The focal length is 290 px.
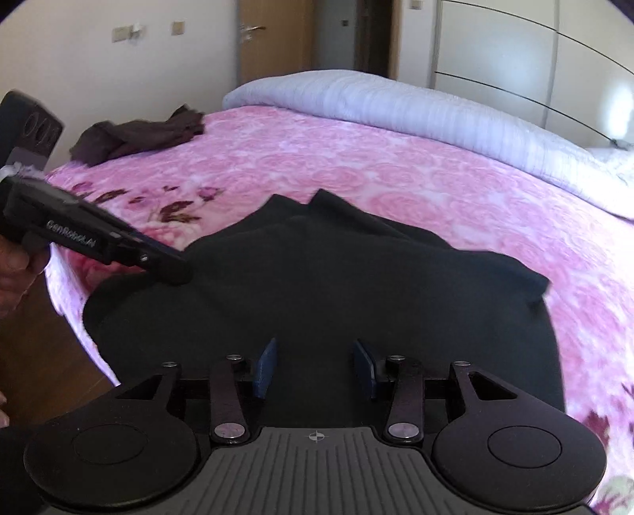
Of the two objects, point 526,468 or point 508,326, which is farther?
point 508,326

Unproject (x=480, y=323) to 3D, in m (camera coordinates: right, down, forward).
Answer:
(0.100, 0.029, 0.150)

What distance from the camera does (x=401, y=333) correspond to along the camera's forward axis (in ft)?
0.490

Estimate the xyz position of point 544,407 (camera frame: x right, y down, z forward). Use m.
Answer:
(0.060, 0.034, 0.051)

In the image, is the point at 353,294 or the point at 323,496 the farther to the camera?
the point at 353,294

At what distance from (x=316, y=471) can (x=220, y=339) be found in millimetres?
111

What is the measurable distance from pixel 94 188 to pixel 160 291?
0.338 meters

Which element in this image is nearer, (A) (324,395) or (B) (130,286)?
(A) (324,395)

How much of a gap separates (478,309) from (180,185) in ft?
1.174

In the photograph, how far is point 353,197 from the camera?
1.078ft

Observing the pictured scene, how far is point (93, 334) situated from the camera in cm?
14.9

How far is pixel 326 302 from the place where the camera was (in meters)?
0.167

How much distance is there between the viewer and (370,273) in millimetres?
185

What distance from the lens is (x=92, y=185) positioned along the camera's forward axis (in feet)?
1.251

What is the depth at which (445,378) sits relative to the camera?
8.5cm

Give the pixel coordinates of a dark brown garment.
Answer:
(138,135)

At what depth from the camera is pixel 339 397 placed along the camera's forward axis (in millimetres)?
121

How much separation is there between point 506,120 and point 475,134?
10.4 centimetres
